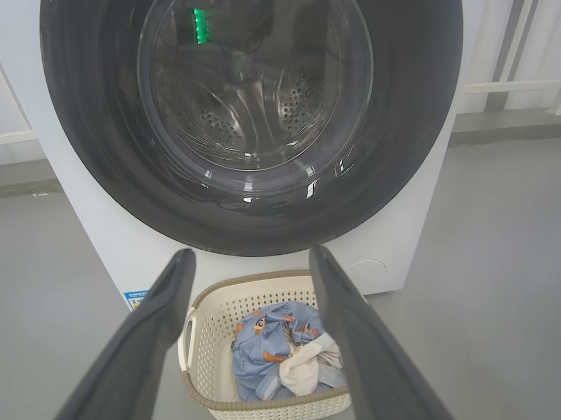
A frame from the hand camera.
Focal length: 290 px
[INFO] depth to the point at (482, 79) (millimeters): 1319
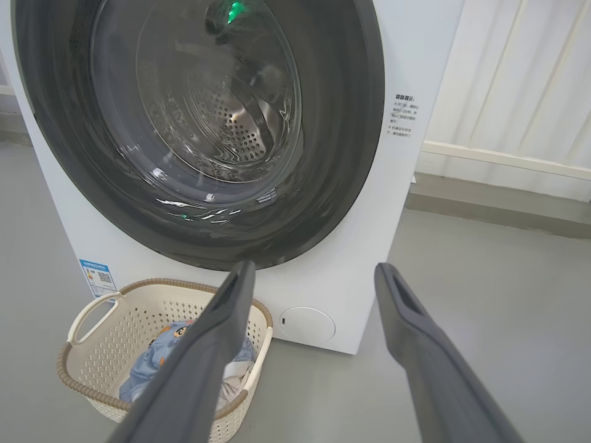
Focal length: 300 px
[INFO] depth to the point at (36, 277) (millimeters): 710
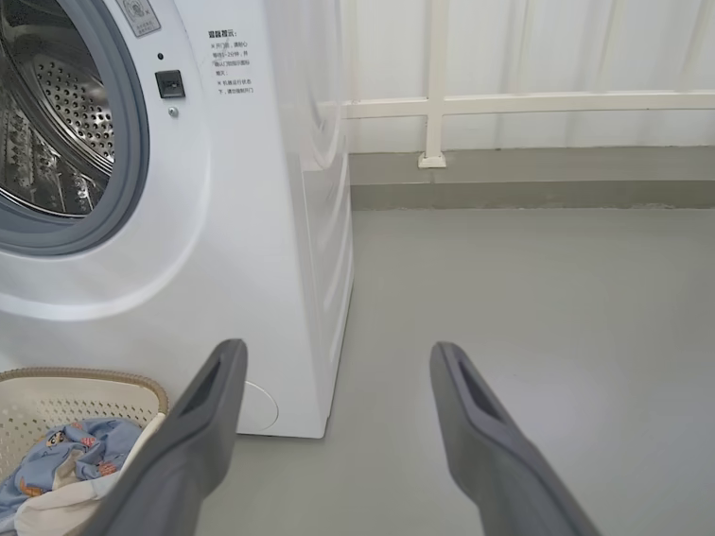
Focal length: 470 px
[INFO] depth to the point at (401, 147) (millimeters): 1254
